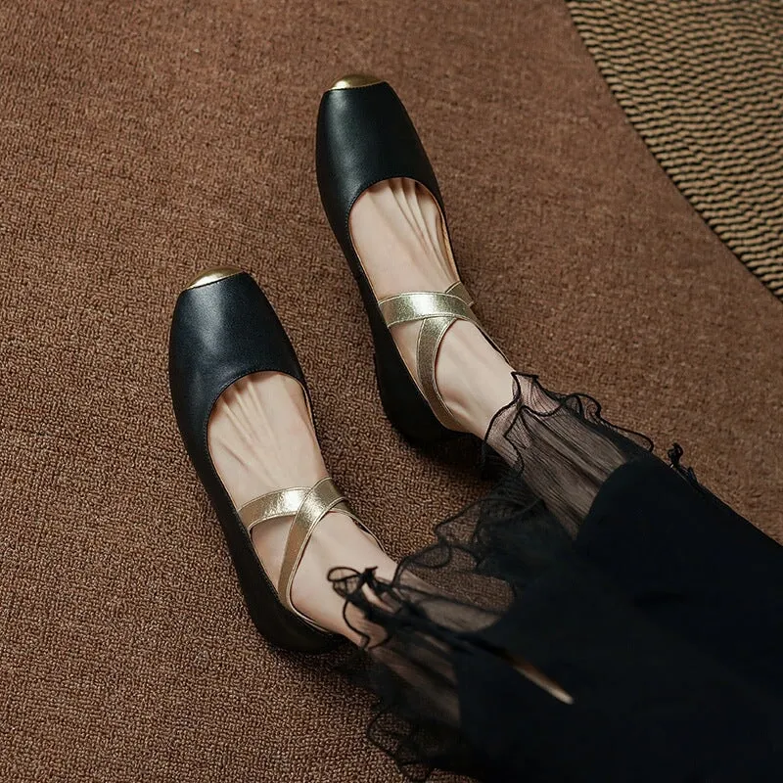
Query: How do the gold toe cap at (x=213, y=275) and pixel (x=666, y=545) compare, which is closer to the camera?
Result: pixel (x=666, y=545)
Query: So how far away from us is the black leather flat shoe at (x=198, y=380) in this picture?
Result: 30.5 inches
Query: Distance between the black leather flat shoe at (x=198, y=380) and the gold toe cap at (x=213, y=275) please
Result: 2.7 inches
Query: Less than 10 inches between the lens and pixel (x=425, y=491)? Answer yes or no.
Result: no
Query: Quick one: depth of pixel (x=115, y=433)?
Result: 31.6 inches
